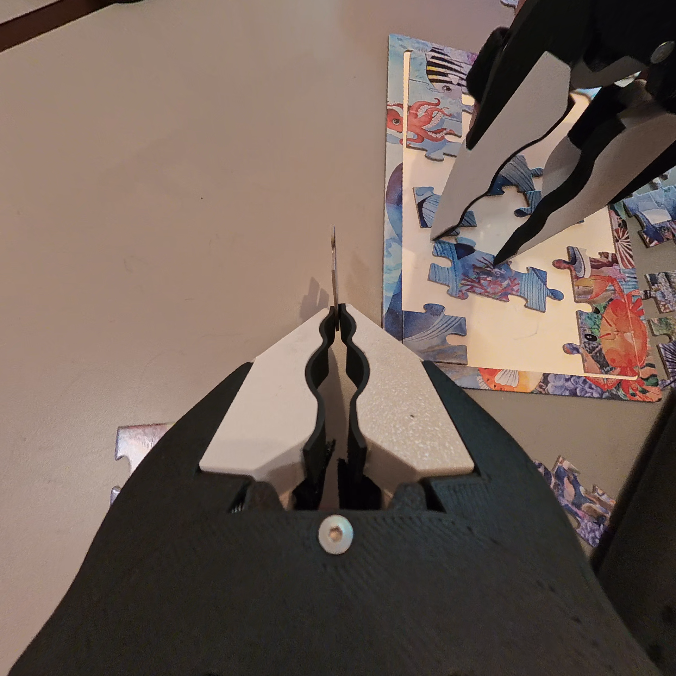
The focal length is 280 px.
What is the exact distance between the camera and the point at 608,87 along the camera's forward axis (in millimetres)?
141

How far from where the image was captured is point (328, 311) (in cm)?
12.5

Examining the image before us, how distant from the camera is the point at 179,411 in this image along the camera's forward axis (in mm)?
159

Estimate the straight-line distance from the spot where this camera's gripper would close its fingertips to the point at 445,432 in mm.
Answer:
93

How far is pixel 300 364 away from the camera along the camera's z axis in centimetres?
9.4

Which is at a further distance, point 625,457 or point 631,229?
point 631,229

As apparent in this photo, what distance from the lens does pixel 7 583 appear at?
13.2cm

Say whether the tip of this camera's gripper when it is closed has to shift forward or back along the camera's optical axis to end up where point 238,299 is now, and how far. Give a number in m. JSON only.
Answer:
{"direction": "forward", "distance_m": 0.026}

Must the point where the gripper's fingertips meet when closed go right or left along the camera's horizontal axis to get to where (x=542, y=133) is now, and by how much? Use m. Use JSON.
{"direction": "right", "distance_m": 0.095}

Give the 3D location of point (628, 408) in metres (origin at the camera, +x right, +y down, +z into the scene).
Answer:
(0.212, 0.051, 0.207)

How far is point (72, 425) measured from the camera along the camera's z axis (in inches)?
5.87

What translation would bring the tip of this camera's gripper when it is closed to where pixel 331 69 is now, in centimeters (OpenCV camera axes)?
(-0.5, -20.1, 7.7)

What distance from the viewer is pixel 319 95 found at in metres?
0.221

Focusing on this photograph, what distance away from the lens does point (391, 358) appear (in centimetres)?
9.7

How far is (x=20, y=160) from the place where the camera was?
6.82 inches

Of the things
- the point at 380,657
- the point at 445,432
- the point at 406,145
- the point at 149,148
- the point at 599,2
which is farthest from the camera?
the point at 406,145

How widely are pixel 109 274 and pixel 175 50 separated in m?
0.179

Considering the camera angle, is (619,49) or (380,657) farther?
(619,49)

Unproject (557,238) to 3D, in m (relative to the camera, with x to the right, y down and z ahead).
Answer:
(0.179, -0.081, 0.231)

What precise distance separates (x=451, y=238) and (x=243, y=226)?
5.89 inches

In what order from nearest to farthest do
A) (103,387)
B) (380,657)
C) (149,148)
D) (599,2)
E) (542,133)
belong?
(380,657) < (599,2) < (542,133) < (103,387) < (149,148)

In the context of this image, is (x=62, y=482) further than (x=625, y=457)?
No

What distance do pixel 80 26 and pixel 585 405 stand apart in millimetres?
447

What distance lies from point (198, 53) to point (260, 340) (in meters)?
0.224

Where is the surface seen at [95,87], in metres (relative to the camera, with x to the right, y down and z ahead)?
(-0.164, -0.169, 0.192)

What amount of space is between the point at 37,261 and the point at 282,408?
0.190 meters

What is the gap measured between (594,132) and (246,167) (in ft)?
0.651
